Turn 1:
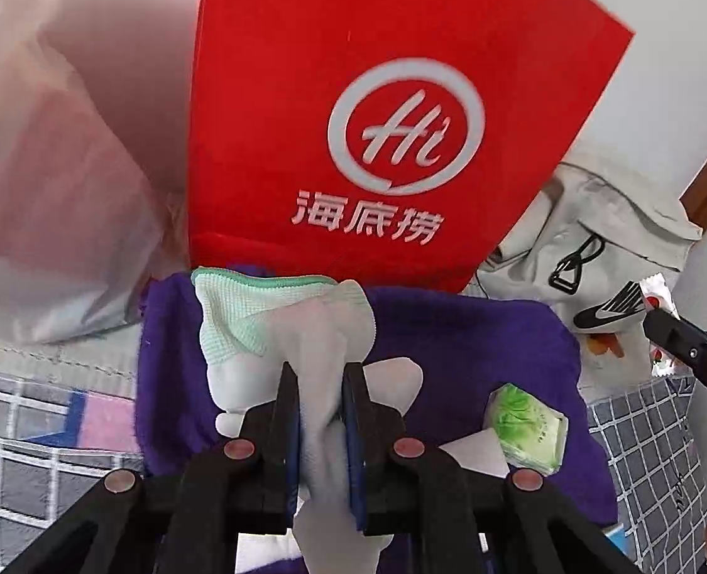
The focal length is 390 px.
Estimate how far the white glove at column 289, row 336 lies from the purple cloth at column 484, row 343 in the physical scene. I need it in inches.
9.2 in
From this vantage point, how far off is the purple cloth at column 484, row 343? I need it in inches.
12.6 in
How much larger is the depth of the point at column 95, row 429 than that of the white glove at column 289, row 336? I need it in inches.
2.1 in
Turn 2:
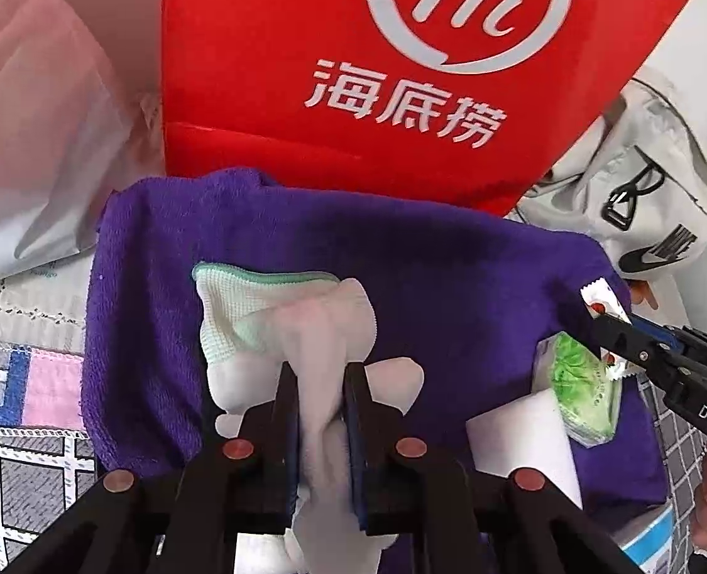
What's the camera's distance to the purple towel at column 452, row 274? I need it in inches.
9.3 in
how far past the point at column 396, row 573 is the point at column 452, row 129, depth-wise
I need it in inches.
1.3 in
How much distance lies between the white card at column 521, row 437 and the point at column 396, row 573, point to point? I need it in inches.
3.5 in
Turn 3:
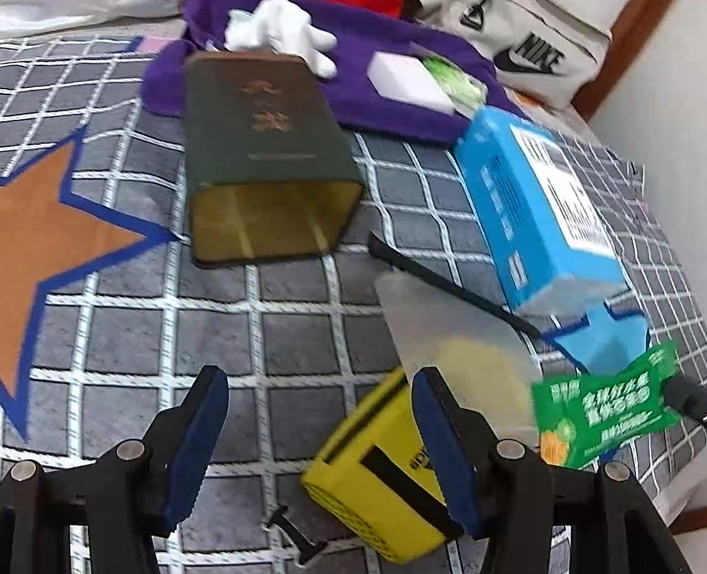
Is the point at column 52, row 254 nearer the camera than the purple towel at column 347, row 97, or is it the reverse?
the point at column 52, row 254
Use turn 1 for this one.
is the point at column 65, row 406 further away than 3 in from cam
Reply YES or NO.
YES
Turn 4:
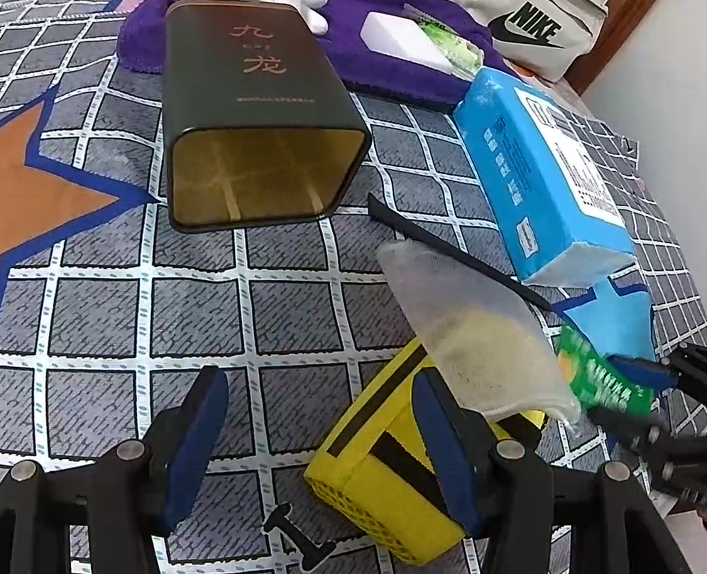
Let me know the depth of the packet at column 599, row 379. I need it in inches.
8.1 in
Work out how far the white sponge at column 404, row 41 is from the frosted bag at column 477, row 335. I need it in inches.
9.6 in
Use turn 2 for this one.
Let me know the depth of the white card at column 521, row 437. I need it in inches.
6.8 in
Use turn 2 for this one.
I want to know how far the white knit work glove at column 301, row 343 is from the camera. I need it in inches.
4.9 in
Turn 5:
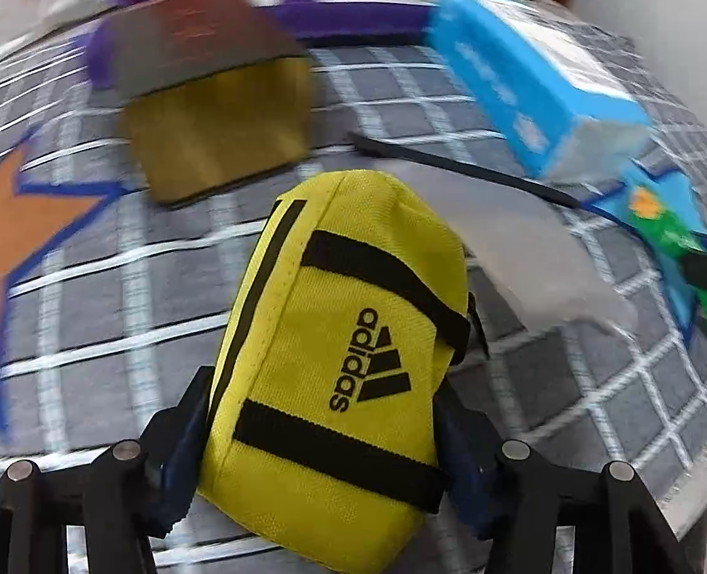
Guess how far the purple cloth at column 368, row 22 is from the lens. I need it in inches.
9.0 in
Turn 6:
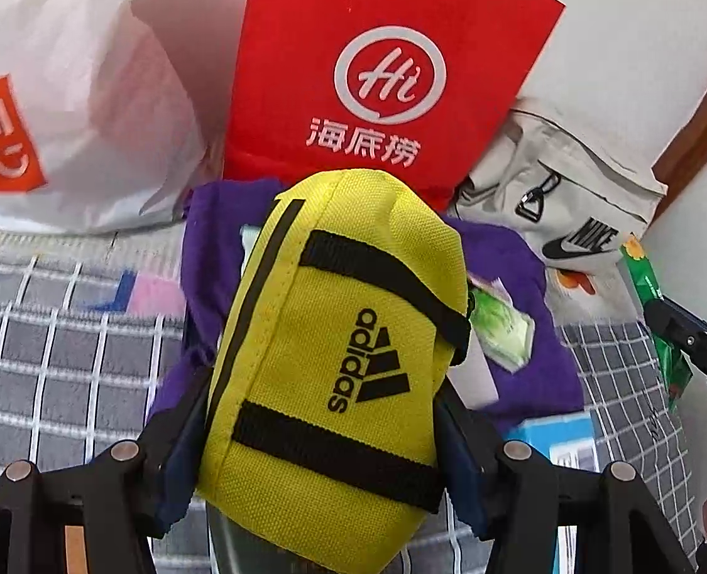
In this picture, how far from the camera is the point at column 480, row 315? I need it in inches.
13.2 in
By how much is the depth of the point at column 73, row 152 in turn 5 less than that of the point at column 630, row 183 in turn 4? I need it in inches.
10.7 in
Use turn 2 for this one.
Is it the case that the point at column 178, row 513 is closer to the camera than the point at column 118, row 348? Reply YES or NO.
YES
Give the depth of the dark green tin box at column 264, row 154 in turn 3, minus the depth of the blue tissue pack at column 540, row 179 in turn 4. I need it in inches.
-2.0 in
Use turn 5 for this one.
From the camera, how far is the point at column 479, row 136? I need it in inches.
8.3 in
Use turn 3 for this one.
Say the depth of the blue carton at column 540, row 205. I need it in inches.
8.9 in
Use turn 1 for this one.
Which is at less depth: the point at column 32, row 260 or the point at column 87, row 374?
the point at column 32, row 260
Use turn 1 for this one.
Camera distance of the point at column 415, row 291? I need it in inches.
11.4 in
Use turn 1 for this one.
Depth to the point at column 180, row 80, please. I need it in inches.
9.0 in
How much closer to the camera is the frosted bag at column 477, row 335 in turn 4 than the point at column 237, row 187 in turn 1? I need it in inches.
1.9 in
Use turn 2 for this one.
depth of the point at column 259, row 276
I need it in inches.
6.7 in
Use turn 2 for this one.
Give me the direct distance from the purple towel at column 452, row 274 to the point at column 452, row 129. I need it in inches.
3.7 in
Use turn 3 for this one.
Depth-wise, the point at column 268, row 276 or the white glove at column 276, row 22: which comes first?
the point at column 268, row 276
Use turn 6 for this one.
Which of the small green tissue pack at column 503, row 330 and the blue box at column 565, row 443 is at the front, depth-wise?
the blue box
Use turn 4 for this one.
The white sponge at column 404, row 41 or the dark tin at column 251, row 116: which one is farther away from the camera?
the white sponge
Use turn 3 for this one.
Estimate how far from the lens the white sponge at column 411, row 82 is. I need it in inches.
11.9 in
